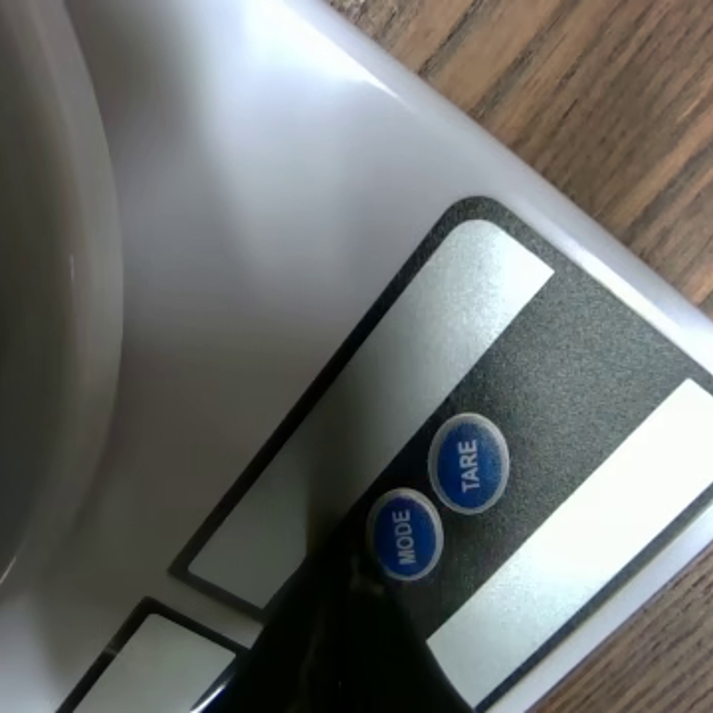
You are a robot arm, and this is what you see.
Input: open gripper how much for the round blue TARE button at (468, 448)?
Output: 0.011m
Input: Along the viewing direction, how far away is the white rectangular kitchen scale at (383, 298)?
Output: 0.081m
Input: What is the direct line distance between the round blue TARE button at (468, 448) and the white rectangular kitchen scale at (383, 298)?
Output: 0.024m
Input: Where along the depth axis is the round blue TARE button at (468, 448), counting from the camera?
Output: 0.088m
